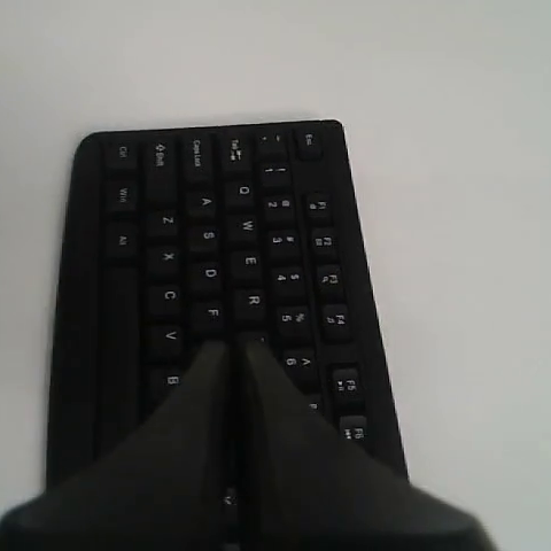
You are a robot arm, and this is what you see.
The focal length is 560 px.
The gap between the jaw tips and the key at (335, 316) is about 13.7 cm.
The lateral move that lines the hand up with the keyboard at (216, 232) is 0.5 cm to the left.
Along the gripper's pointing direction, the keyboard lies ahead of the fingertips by 15.1 cm.
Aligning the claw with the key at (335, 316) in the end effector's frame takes 4.8 cm to the right and 4.0 cm down.
